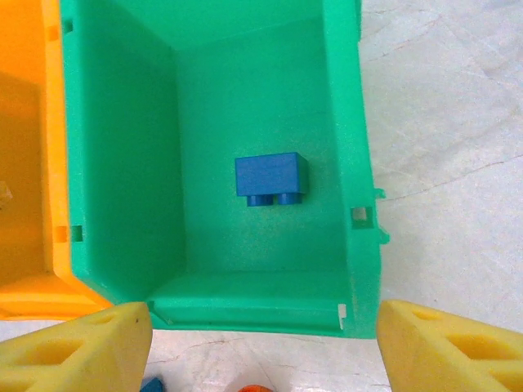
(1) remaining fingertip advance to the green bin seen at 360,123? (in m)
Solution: 0.033 meters
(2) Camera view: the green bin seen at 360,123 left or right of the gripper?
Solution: right
